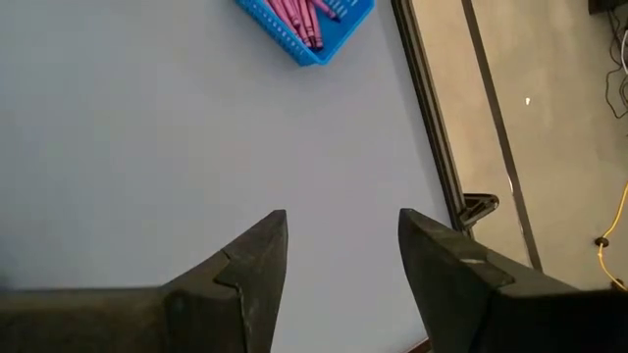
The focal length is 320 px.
Measured from the fingertips, the pink crayon at pixel (x=317, y=34) is 34.0 cm away.
The Euclidean distance from the gripper fingertips to the purple crayon at pixel (x=335, y=15) is 37.3 cm.
